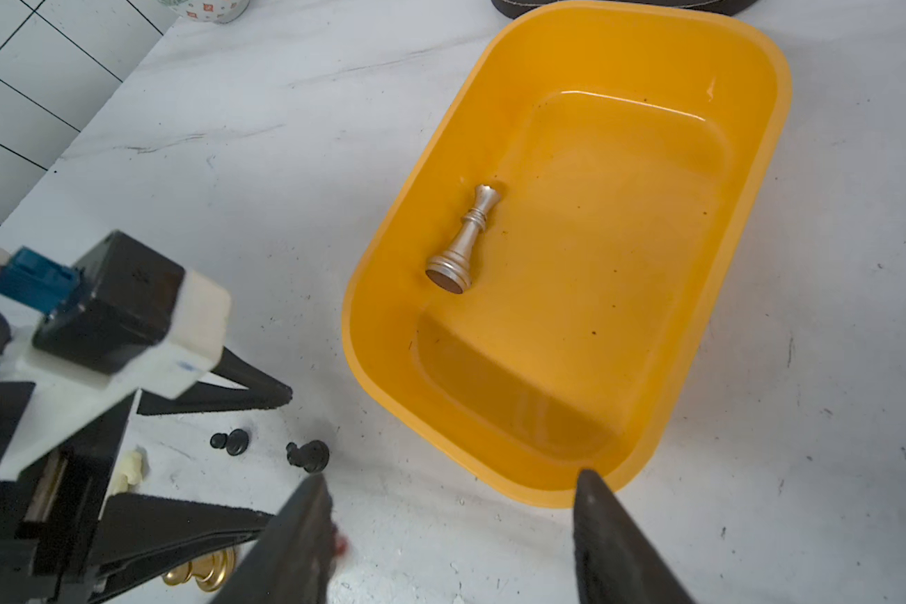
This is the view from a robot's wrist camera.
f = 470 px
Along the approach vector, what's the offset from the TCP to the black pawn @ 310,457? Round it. roughly 13 centimeters
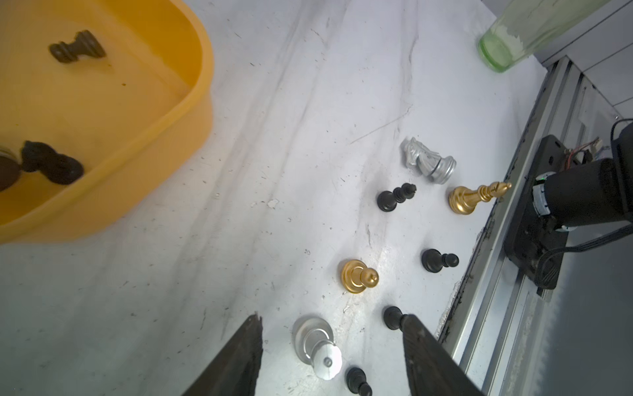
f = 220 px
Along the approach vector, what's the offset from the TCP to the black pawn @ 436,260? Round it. roughly 10 centimeters
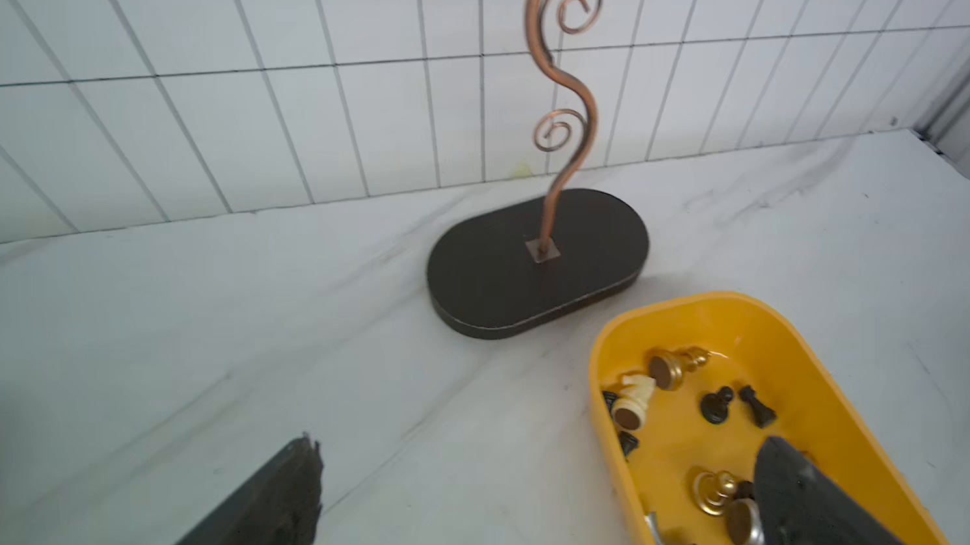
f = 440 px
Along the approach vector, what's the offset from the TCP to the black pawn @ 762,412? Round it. roughly 16 centimeters
